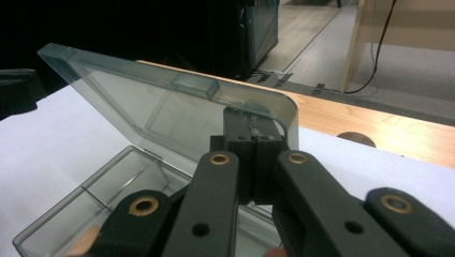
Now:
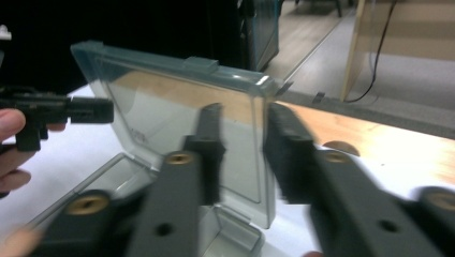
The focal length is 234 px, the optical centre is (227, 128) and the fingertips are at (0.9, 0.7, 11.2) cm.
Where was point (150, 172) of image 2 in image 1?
[163, 165]
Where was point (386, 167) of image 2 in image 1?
[407, 158]
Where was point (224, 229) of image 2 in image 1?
[242, 224]
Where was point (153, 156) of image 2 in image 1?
[164, 150]
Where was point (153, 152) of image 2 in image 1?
[163, 145]
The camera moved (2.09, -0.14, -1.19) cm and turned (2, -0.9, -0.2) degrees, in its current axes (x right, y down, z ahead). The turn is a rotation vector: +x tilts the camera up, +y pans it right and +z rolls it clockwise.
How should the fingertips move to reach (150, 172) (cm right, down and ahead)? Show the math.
Same point in image 1: (163, 165)
Lens distortion: small
Without the rotation = (163, 165) rotated by (-2, 0.9, 0.2) degrees = (166, 173)
Parallax in x = 166 − 150 = 16 px
Pixels from centre = 166 − 227 = -61 px
Depth = (focal length × move right − pixels from centre × move ahead) / parallax = (234 × 2.09 − (-61) × (-1.19)) / 16 = (489.06 − 72.59) / 16 = 416.47 / 16 = 26.0 cm
Right of the camera = (x − centre x) × depth / focal length = (150 − 227) × 26.0 / 234 = -8.6 cm
Down from the camera = (y − centre y) × depth / focal length = (172 − 128) × 26.0 / 234 = 4.9 cm
From the fingertips = (right, down, depth) − fingertips = (-8.6, 4.9, 26.0) − (0.9, 0.7, 11.2) = (-9.5, 4.2, 14.8) cm
Between the fingers? no
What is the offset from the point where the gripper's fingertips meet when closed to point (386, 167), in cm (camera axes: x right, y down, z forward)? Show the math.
Same point in image 1: (407, 158)
Lens distortion: small
Without the rotation = (407, 158) rotated by (-2, 0.9, 0.2) degrees = (414, 167)
Parallax in x = 414 − 386 = 28 px
Pixels from centre = 414 − 227 = 187 px
Depth = (focal length × move right − pixels from centre × move ahead) / parallax = (234 × 2.09 − 187 × (-1.19)) / 28 = (489.06 − (-222.53)) / 28 = 711.59 / 28 = 25.4 cm
Right of the camera ≈ 17.5 cm
Down from the camera ≈ 4.3 cm
From the fingertips = (right, down, depth) − fingertips = (17.5, 4.3, 25.4) − (0.9, 0.7, 11.2) = (16.6, 3.6, 14.2) cm
Between the fingers? no
